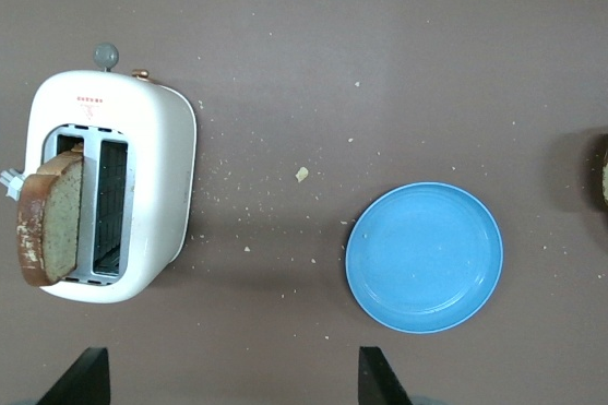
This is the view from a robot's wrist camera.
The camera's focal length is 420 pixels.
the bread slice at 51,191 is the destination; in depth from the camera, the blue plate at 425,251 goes closer
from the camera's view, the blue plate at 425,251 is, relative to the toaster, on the right.
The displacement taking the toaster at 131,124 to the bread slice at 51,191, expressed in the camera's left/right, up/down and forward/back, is 0.049 meters left, 0.060 meters down and 0.047 meters back.
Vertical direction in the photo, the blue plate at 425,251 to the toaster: up.
